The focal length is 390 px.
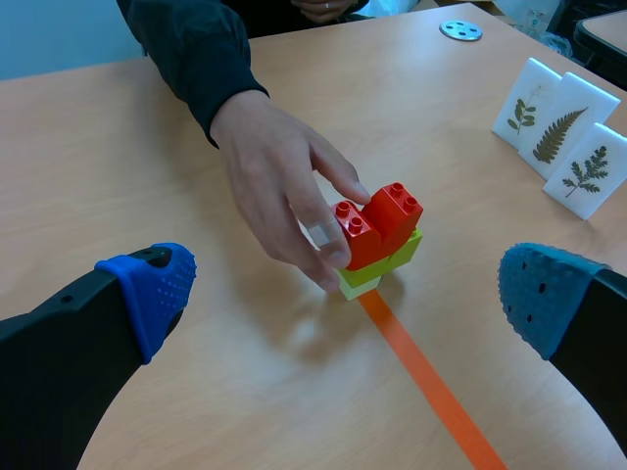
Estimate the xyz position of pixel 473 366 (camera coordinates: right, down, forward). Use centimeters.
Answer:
(12.3, 9.8, 30.2)

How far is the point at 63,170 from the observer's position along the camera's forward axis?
0.387 meters

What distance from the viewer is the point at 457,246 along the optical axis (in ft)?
1.206

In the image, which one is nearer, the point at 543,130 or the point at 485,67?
the point at 543,130

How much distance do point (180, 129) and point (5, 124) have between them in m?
0.189

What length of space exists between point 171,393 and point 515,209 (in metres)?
0.365

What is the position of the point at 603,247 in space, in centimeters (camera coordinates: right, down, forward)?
(28.5, 0.5, 37.8)

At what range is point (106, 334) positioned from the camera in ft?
0.260

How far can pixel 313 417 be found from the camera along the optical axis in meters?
0.272

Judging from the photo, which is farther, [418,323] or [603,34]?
[603,34]

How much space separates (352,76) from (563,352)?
494 millimetres

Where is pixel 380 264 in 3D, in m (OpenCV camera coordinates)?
(0.050, 0.018, 0.302)

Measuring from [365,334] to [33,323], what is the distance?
0.886ft

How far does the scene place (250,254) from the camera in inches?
13.64

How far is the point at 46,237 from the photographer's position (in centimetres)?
34.1

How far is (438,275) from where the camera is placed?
34.7 cm

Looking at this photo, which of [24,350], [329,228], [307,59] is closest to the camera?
[24,350]

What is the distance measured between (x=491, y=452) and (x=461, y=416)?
29mm

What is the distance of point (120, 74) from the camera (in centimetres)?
48.6

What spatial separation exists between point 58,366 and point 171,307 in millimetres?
34

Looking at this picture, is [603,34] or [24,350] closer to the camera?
[24,350]

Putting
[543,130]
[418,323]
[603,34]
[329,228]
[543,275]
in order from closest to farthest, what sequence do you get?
[543,275] < [329,228] < [418,323] < [603,34] < [543,130]

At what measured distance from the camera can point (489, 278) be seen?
0.350m
